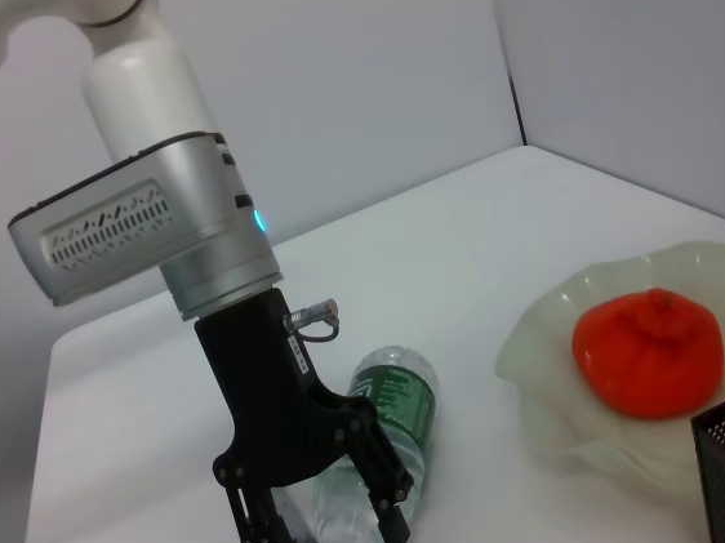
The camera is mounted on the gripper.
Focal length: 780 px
How far from the camera would you say the spot at (666, 333) is? Report lengths in millimeters.
roughly 449 mm
What's the range from the camera to the spot at (399, 374)? Report lengths in millimeters.
roughly 491 mm
How far into the scene is the spot at (330, 450), counting from the camera? Report lengths in millimeters.
roughly 376 mm
Find which of the spot at (134, 458) and the spot at (556, 532) lies farther from the camera.
the spot at (134, 458)
